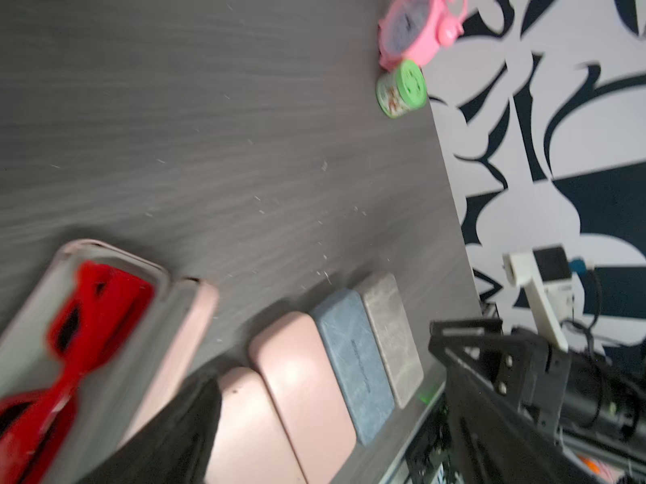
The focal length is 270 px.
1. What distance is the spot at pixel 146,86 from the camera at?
0.23 m
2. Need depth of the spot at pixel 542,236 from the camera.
0.54 m
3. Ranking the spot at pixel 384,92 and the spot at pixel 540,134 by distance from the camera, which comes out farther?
the spot at pixel 540,134
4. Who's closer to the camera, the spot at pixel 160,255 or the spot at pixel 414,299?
the spot at pixel 160,255
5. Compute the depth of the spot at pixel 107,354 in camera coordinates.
0.20 m
